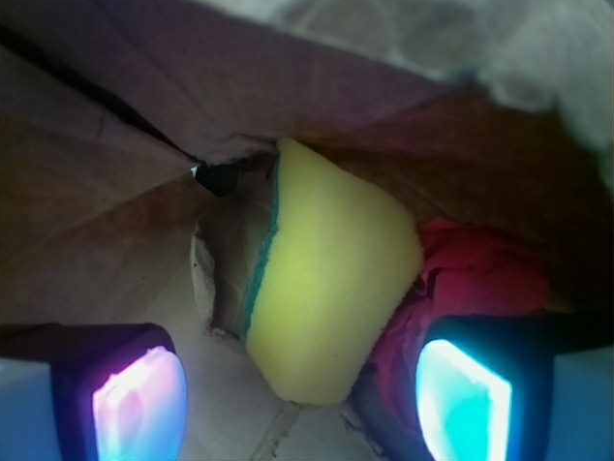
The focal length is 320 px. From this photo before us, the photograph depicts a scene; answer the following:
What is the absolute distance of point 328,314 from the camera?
7.5 centimetres

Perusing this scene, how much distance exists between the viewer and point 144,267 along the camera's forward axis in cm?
12.1

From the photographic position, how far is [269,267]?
0.263 ft

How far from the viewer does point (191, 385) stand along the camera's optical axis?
106 mm

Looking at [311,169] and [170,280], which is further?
[170,280]

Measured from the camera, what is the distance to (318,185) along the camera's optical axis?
0.074 meters

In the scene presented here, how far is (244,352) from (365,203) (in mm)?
68

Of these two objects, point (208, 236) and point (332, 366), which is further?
point (208, 236)

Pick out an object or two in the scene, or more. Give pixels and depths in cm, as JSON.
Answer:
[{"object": "green sponge", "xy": [331, 288], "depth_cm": 7.4}, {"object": "red cloth", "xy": [473, 278], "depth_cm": 7.3}]

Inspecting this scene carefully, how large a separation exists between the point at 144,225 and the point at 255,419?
82 millimetres

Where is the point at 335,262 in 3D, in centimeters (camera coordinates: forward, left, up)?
(7.4, -0.7, -0.7)

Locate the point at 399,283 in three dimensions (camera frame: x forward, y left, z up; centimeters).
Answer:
(8.1, -2.3, -1.3)

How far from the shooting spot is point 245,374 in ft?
0.348

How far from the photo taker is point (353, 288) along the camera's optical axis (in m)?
0.076

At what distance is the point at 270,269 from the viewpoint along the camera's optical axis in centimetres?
8.0
